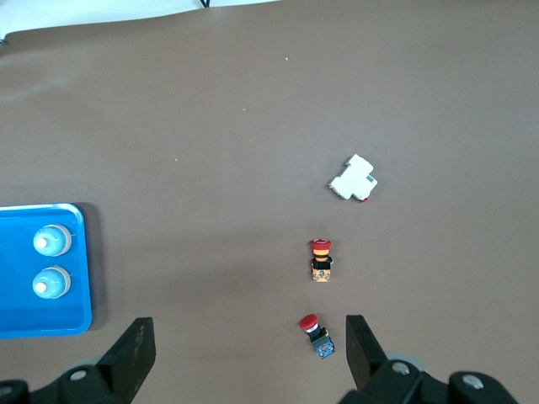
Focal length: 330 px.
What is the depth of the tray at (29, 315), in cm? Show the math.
True size: about 26.3 cm
Edge pixels: (40, 205), (46, 335)
Apparent size = sqrt((46 - 40)^2 + (335 - 205)^2) = 130 px
Depth = focal length * true size / apparent size = 330 * 26.3 / 130 = 66.8 cm
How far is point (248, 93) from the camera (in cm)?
63.0
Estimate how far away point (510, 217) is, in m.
0.615
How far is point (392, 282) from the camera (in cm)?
63.3
